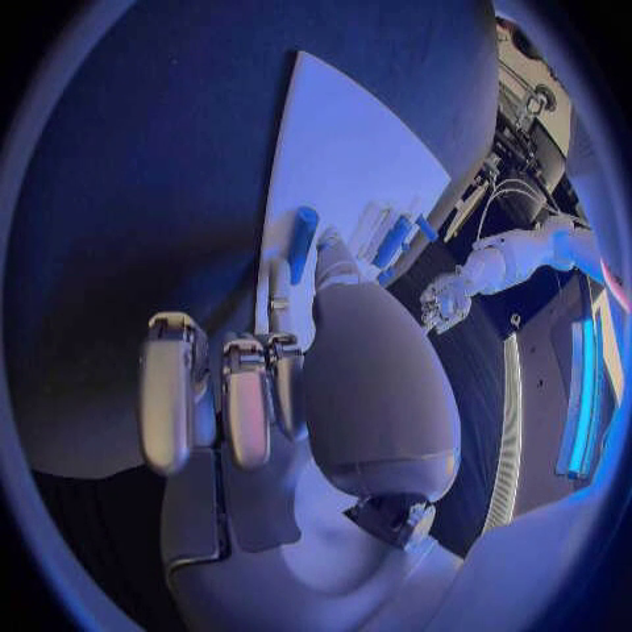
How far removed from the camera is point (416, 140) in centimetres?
13.0

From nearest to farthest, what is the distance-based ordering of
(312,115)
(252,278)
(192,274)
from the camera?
(312,115)
(192,274)
(252,278)

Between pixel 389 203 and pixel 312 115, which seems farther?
pixel 389 203

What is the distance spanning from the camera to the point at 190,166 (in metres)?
0.061

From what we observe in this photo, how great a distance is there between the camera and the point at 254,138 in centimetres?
7.2

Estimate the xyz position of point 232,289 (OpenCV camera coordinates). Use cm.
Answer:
(-6.5, -1.6, 13.7)

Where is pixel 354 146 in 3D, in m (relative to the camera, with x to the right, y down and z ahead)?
(0.030, -0.095, 0.104)

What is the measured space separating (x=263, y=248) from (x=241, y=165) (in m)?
0.055

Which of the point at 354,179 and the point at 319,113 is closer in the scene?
the point at 319,113

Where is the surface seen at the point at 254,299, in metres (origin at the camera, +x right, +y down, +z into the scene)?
(-0.055, -0.011, 0.166)

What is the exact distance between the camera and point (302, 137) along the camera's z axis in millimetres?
81

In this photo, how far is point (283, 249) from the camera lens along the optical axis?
0.140 metres

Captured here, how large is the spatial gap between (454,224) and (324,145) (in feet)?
5.567

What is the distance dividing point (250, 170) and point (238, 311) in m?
0.107

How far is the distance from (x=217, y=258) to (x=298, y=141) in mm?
78

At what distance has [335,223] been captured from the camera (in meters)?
0.154

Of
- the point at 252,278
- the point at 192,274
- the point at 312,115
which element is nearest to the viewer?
the point at 312,115

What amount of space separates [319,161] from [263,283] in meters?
0.095

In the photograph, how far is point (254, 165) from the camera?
0.082 meters

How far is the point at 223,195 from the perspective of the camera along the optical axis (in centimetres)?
8.3

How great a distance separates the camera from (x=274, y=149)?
82 mm

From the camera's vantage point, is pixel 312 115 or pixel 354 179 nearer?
pixel 312 115
